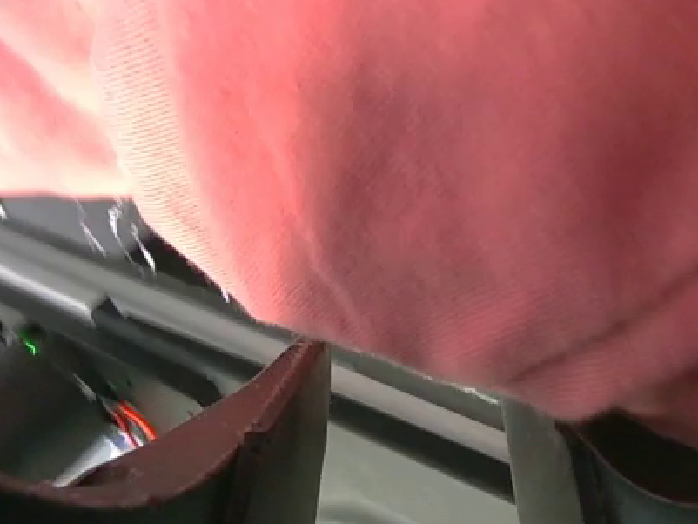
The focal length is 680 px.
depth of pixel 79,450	31.7 cm
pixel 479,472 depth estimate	19.4 cm
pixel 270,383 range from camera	11.5 cm
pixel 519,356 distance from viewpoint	8.9 cm
